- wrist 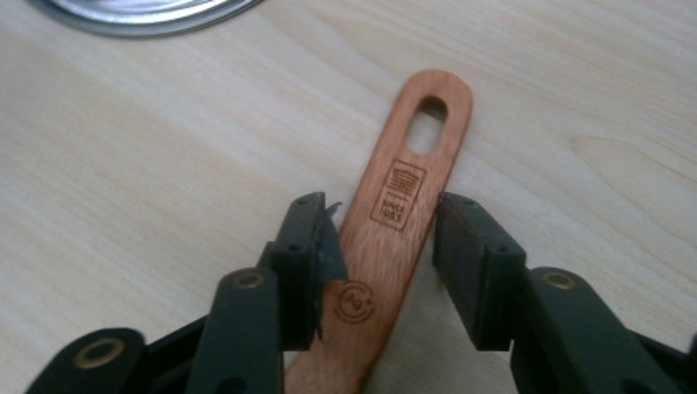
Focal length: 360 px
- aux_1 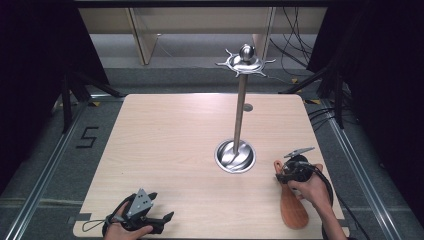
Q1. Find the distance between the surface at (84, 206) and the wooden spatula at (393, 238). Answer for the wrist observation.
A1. 0.110 m.

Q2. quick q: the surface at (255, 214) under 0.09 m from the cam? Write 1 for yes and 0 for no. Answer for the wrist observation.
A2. 0

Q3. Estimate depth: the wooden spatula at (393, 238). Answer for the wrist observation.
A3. 0.113 m.

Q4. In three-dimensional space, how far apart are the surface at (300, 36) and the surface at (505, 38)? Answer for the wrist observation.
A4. 0.076 m.

